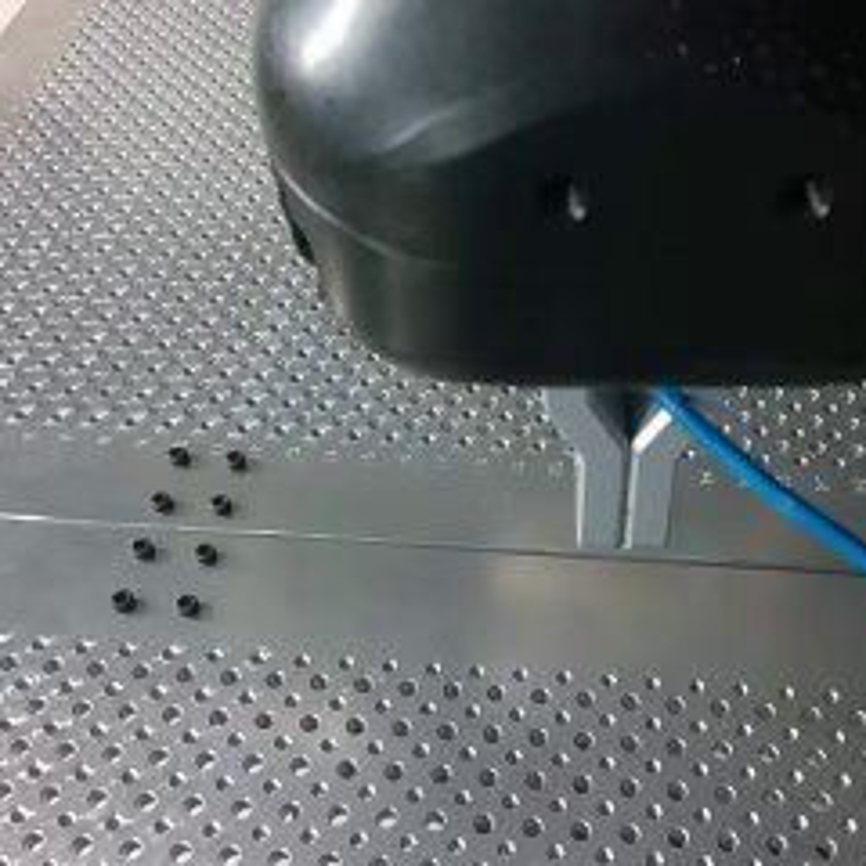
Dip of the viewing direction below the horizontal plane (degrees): 47
